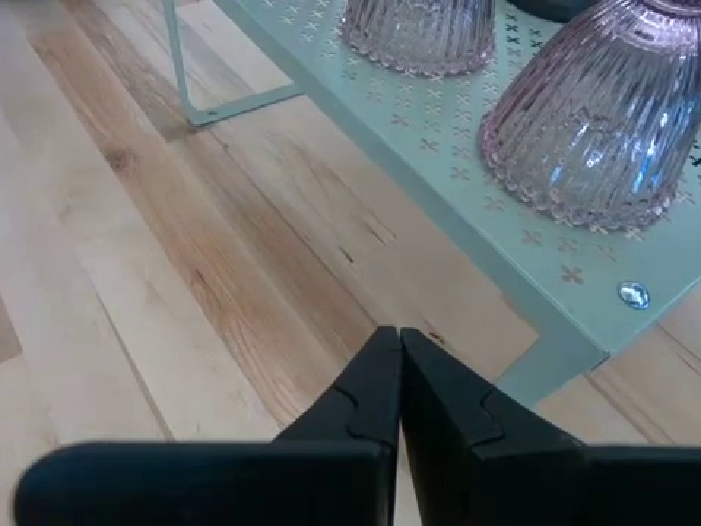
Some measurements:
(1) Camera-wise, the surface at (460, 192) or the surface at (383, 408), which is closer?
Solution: The surface at (383, 408)
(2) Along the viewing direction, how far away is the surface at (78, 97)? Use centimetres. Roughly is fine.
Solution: 37 centimeters
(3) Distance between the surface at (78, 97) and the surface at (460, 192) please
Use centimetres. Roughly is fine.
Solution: 35 centimeters
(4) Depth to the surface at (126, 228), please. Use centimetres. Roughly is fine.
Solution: 30 centimeters
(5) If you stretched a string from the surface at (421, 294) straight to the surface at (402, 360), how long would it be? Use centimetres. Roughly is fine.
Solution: 21 centimeters
